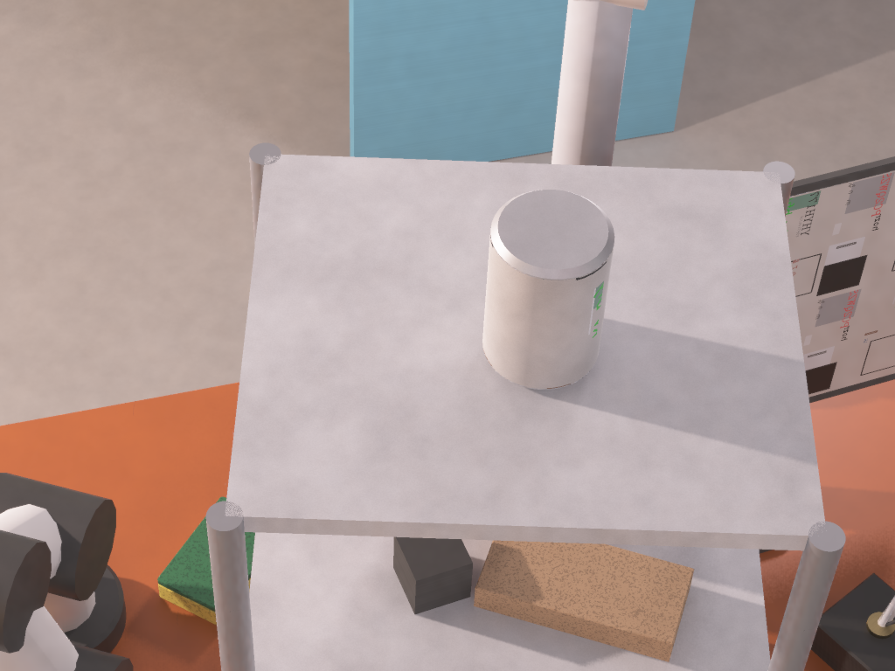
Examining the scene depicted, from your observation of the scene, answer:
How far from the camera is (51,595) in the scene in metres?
1.716

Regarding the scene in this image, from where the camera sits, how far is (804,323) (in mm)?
1772

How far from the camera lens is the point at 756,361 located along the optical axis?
1256 millimetres

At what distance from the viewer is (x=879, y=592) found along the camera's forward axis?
1.811 m

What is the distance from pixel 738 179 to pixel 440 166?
0.205 m

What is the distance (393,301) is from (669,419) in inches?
7.71

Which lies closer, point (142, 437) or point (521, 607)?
point (521, 607)

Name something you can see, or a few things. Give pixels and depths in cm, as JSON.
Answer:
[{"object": "can", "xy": [546, 288], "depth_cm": 115.9}, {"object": "box", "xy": [588, 592], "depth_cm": 134.1}]

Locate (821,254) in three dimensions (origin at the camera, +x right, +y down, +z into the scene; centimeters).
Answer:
(32.2, -7.0, 170.3)

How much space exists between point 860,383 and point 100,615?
742mm

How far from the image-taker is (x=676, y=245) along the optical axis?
1.320m

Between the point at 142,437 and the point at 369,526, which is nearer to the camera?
the point at 369,526

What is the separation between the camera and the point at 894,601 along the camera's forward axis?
1757 mm

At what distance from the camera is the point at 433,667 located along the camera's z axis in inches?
52.22

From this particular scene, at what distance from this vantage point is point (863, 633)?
1.781 m

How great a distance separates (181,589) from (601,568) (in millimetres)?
575

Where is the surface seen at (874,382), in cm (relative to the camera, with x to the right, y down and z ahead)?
(40.8, 4.5, 188.8)

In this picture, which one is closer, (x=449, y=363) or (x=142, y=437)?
(x=449, y=363)
